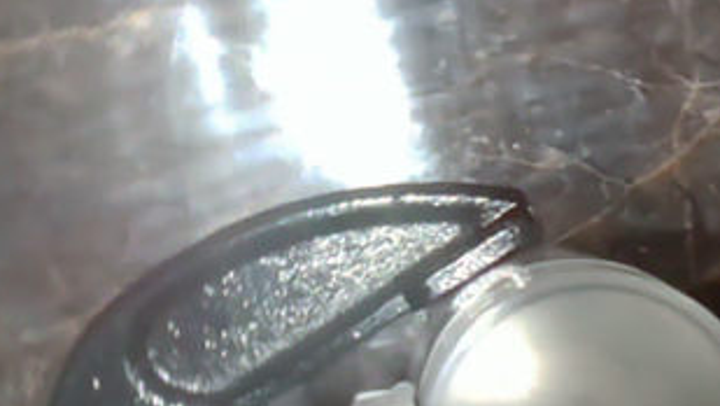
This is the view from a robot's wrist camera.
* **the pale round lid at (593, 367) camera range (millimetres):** 204
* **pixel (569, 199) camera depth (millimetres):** 269
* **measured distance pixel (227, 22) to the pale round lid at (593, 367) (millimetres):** 131
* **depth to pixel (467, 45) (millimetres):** 269
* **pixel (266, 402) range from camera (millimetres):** 264
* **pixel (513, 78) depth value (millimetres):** 269
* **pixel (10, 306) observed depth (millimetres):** 278
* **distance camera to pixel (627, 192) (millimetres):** 268
